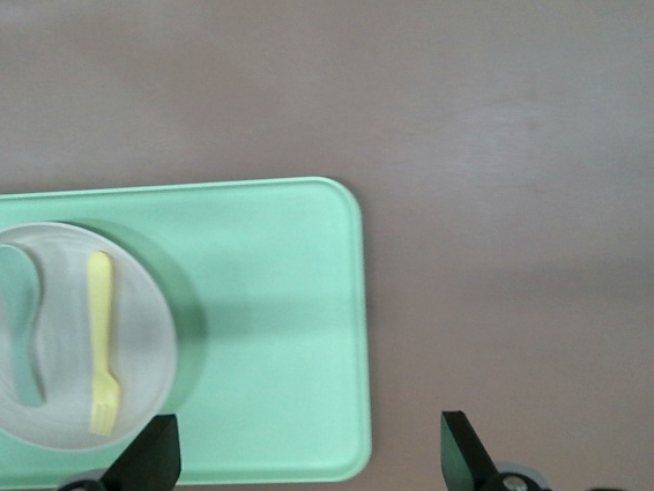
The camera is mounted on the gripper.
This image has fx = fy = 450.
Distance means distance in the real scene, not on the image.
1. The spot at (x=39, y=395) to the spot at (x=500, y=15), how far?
My estimate is 19.6 in.
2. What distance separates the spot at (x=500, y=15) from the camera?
Somewhere near 13.0 in.
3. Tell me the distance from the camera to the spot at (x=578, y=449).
Close to 14.9 in.
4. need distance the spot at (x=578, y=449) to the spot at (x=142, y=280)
That's roughly 15.9 in.
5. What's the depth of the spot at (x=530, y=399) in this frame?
About 14.8 in from the camera.
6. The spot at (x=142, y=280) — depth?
The depth is 14.8 in.
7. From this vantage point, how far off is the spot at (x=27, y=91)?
It's roughly 14.4 in from the lens.
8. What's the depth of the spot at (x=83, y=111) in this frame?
Around 14.3 in.
